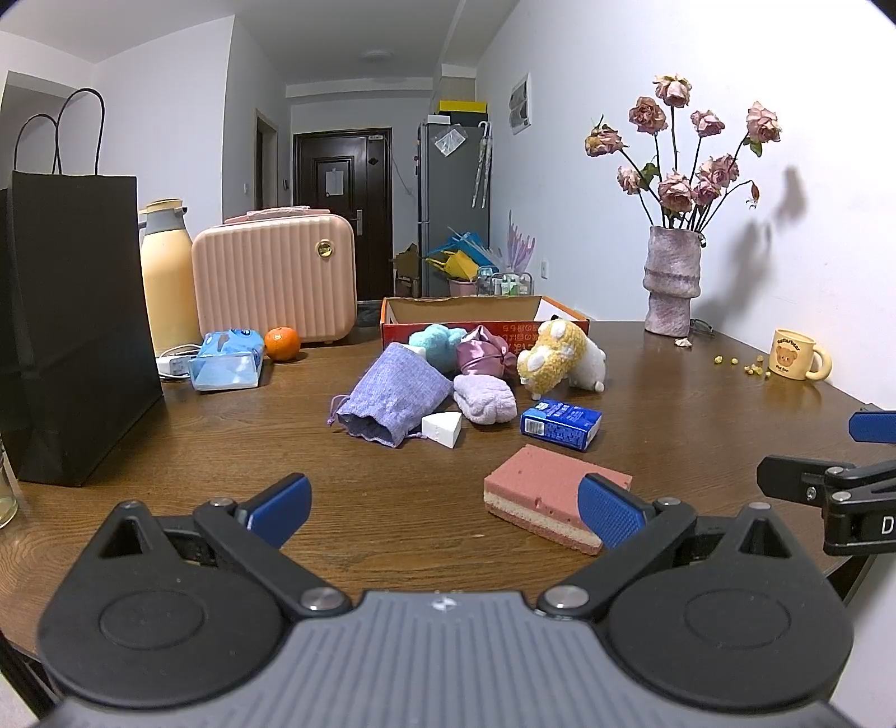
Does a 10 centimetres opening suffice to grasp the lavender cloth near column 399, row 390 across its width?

yes

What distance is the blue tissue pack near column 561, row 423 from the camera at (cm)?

Roughly 40.7 centimetres from the viewpoint.

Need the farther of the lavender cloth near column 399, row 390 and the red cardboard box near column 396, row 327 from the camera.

It would be the red cardboard box.

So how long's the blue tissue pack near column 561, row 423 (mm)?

I'd guess 79 millimetres.

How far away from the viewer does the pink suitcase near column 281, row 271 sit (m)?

The pink suitcase near column 281, row 271 sits about 0.678 metres away.

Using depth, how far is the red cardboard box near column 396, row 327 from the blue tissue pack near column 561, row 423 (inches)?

About 11.6 inches.

